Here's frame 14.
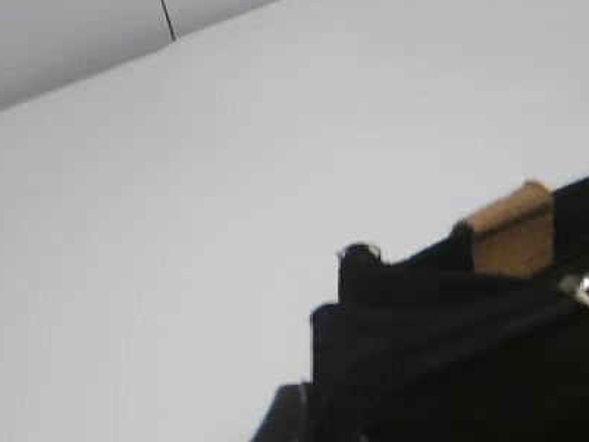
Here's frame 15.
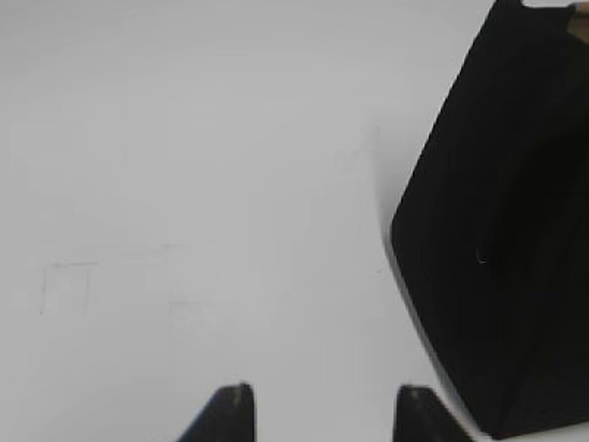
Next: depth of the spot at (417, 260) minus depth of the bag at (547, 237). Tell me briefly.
The gap is 11.1 centimetres.

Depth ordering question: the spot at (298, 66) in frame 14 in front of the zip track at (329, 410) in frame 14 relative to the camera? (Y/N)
N

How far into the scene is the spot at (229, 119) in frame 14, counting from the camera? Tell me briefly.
About 69.9 centimetres.

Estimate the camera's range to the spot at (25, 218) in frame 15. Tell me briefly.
46.7 centimetres, roughly.

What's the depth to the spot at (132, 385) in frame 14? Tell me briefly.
It's roughly 40.1 centimetres from the lens.

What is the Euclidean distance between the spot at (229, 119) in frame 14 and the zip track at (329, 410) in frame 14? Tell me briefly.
Around 61.2 centimetres.

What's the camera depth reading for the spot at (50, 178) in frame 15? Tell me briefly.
Estimated at 49.3 centimetres.

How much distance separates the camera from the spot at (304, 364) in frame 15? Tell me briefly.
About 39.7 centimetres.

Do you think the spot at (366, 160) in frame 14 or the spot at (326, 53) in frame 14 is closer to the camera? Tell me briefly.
That's the spot at (366, 160) in frame 14.

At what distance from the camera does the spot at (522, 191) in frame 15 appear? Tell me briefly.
The depth is 31.1 centimetres.

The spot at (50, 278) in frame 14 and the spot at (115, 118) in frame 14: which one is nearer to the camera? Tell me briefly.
It's the spot at (50, 278) in frame 14.

